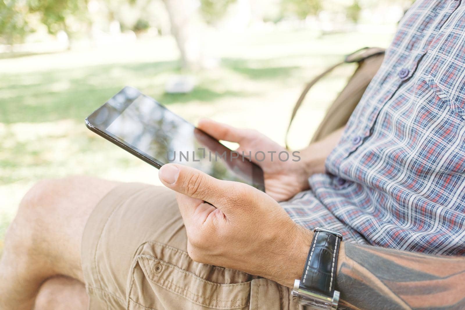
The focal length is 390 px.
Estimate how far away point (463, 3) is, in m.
0.35
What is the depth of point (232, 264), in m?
0.32
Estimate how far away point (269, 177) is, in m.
0.48
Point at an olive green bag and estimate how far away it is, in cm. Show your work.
Position in the image: (347, 93)
Opposite edges: (286, 146), (379, 48)
Apparent size = √((379 − 286)² + (146 − 48)²) = 135 px
True size ≈ 18.1 cm
Distance from the camera = focal length × true size / apparent size = 390 × 18.1 / 135 = 52.3 cm
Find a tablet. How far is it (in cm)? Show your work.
Position in the image: (168, 138)
Opposite edges: (98, 109), (262, 179)
Apparent size = √((262 − 98)² + (179 − 109)²) = 178 px
True size ≈ 19.4 cm
Distance from the camera = focal length × true size / apparent size = 390 × 19.4 / 178 = 42.5 cm
